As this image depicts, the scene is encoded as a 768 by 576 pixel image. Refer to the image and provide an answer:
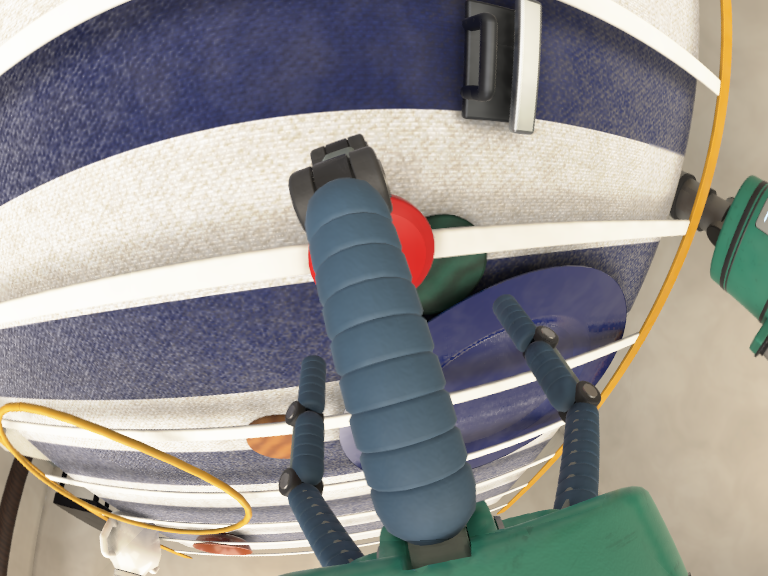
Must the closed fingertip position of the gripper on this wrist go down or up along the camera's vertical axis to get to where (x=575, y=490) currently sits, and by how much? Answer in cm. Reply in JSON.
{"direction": "down", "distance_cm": 6.7}

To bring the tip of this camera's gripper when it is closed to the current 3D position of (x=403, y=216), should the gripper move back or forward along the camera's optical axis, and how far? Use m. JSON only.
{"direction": "forward", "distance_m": 0.027}

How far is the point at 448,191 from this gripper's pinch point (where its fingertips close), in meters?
0.13

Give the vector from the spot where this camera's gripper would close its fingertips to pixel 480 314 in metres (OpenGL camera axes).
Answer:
(0.096, -0.028, -0.150)

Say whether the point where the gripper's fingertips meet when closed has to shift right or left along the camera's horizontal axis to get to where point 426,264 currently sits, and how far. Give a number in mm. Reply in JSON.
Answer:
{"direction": "right", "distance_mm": 26}

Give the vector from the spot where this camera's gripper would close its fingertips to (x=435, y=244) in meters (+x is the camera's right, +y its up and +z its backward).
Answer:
(0.034, 0.032, -0.060)

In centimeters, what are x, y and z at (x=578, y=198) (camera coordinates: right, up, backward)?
(21.2, 9.8, -29.9)

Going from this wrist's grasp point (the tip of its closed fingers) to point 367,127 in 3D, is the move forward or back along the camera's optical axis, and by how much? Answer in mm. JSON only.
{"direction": "forward", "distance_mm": 45}

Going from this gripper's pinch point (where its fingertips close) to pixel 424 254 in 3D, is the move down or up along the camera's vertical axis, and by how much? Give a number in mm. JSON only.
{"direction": "up", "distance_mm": 23}

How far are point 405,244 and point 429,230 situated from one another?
0.02 meters

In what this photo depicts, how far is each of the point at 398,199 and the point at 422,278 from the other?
0.213ft

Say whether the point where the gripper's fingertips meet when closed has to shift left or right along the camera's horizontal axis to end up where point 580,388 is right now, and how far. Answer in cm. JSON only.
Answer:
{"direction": "right", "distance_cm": 8.3}

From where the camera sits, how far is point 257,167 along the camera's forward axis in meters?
0.22

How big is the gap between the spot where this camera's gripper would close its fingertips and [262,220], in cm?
13.3

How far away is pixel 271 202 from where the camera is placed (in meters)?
0.24

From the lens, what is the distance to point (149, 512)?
0.56 metres

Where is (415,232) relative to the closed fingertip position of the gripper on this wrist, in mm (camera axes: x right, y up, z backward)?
(16, 37, -35)

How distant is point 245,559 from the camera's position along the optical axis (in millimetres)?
1527

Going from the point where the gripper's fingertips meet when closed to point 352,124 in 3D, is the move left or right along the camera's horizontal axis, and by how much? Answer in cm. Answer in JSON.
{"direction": "left", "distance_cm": 2.8}

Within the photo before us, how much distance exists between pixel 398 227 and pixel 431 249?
34 mm
